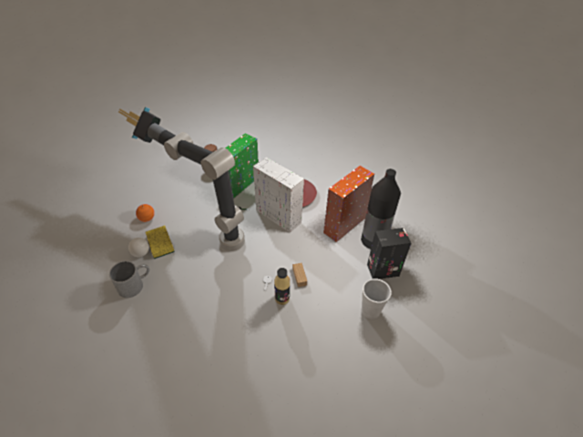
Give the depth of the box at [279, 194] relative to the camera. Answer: 1.38 metres.
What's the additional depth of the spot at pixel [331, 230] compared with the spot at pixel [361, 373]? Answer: 0.29 metres.
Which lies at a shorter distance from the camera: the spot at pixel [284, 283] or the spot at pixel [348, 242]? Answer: The spot at pixel [284, 283].
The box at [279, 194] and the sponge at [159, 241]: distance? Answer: 0.44 metres.
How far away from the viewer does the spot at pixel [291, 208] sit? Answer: 1.39 metres.
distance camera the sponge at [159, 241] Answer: 1.40 metres.
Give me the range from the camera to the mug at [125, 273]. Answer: 1.31 metres.
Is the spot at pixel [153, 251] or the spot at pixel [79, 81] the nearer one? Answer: The spot at pixel [153, 251].
